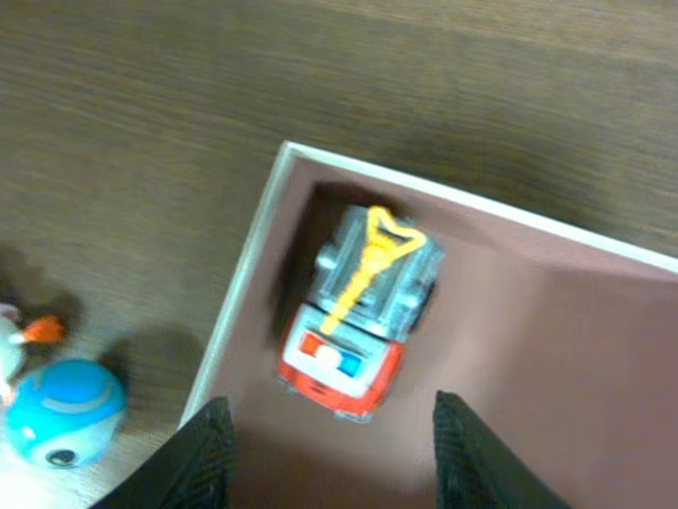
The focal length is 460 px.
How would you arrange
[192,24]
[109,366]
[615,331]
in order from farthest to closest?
[192,24] → [109,366] → [615,331]

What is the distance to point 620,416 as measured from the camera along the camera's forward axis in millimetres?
249

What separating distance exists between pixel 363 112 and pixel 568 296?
159 mm

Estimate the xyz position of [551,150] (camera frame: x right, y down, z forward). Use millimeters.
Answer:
(123, -60, 269)

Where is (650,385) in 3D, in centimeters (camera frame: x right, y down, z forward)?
(16.5, 6.9, 24.8)

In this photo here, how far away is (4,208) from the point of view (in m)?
0.30

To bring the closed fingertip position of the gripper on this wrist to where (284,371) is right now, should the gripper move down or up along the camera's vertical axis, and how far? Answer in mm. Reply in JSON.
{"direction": "down", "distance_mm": 21}

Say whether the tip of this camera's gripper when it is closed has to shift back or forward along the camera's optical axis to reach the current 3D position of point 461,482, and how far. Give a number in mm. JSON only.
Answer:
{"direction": "back", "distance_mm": 20}

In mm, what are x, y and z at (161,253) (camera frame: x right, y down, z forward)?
(-114, 0, 289)

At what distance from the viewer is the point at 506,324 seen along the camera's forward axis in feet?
0.85

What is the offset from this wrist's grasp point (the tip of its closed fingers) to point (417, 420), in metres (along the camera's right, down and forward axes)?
(0.048, 0.059, 0.165)

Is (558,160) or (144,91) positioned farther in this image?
(144,91)

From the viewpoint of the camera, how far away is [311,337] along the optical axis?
8.03 inches

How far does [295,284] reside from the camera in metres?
0.27

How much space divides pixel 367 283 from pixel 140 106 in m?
0.21

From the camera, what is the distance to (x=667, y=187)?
0.26 metres

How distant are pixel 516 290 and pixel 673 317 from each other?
0.262 feet

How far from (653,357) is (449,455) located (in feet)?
0.74

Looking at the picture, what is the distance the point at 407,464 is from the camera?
25.7cm

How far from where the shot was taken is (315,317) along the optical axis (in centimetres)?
20.2

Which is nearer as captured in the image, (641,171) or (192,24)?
(641,171)

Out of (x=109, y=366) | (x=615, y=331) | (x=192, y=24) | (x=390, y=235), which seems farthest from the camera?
(x=192, y=24)

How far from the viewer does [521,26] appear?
279mm

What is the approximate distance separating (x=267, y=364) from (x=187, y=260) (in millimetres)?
83

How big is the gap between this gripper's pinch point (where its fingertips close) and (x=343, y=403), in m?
0.13

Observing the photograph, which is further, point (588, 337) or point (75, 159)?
point (75, 159)

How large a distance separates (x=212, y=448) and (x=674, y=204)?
0.921 feet
